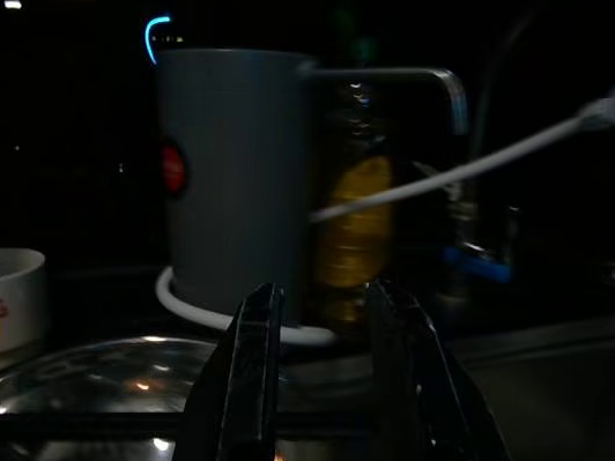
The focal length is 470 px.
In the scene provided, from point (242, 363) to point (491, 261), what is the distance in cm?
41.6

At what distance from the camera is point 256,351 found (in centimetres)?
8.0

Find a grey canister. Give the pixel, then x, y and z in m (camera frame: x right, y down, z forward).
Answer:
(230,181), at (-0.055, -0.035, 0.336)

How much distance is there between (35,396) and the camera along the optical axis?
8.12 inches

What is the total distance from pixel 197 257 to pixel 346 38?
221 mm

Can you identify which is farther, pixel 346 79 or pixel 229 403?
pixel 346 79

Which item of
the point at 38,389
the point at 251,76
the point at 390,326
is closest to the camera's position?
the point at 390,326

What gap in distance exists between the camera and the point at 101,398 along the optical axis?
0.216 metres

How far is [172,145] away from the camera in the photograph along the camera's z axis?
338 millimetres

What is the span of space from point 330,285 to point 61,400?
292 mm

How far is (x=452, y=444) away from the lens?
65mm

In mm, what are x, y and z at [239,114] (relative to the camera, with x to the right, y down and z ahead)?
(-46, -79, 323)

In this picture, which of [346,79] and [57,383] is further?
[346,79]

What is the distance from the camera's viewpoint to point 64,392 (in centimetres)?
21.3

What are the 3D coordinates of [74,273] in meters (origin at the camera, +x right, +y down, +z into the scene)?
(-0.219, 0.040, 0.433)

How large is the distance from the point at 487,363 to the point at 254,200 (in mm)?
282

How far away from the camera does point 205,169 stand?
33.4 cm

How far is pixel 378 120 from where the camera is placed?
1.402 ft
